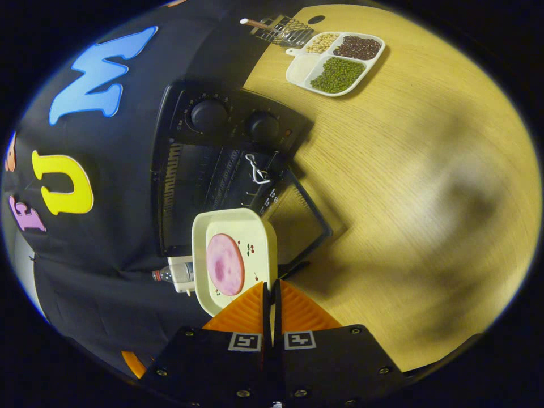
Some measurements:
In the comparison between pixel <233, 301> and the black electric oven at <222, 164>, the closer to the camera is pixel <233, 301>.
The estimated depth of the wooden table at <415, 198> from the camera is thirteen centimetres.
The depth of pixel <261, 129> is eighteen centimetres.
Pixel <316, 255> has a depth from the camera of twenty-three centimetres.
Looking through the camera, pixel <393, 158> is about fourteen centimetres away.
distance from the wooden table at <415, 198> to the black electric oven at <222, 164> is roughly thirty-two centimetres
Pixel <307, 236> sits eighteen centimetres from the camera.
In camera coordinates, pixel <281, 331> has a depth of seven centimetres.
